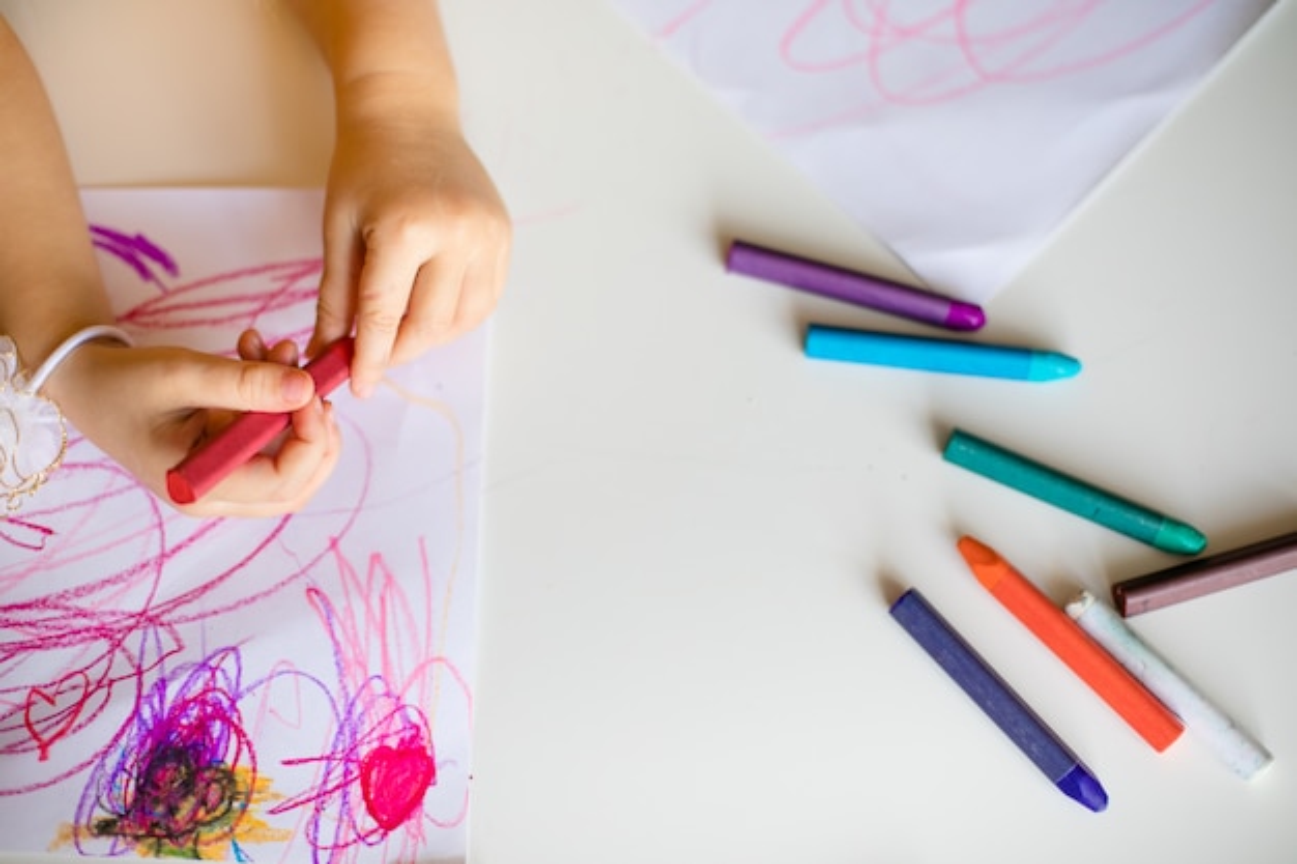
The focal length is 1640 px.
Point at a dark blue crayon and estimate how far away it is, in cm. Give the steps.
Position in the image: (997, 699)
Edge pixels: (900, 597), (1103, 809)
Size in pixels = √((1103 - 900)² + (809 - 597)²) = 294 px
Physical size ≈ 8.4 cm
Distance = focal length · physical size / size in pixels = 1640 · 8.4 / 294 = 46.9 cm
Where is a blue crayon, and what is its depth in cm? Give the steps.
Position in the image: (937, 355)
Edge pixels: (806, 340), (1080, 369)
Size in pixels = √((1080 - 806)² + (369 - 340)²) = 276 px
Physical size ≈ 8.2 cm
Distance = focal length · physical size / size in pixels = 1640 · 8.2 / 276 = 48.7 cm
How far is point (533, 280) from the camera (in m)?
0.497
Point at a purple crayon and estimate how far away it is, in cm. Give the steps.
Position in the image: (852, 286)
Edge pixels: (726, 255), (985, 322)
Size in pixels = √((985 - 726)² + (322 - 255)²) = 268 px
Physical size ≈ 8.0 cm
Distance = focal length · physical size / size in pixels = 1640 · 8.0 / 268 = 49.0 cm
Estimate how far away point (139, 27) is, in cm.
50.6
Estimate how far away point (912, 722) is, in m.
0.474
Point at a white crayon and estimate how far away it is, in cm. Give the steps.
Position in the image: (1169, 686)
Edge pixels: (1074, 597), (1260, 771)
Size in pixels = √((1260 - 1074)² + (771 - 597)²) = 255 px
Physical size ≈ 7.3 cm
Distance = focal length · physical size / size in pixels = 1640 · 7.3 / 255 = 46.9 cm
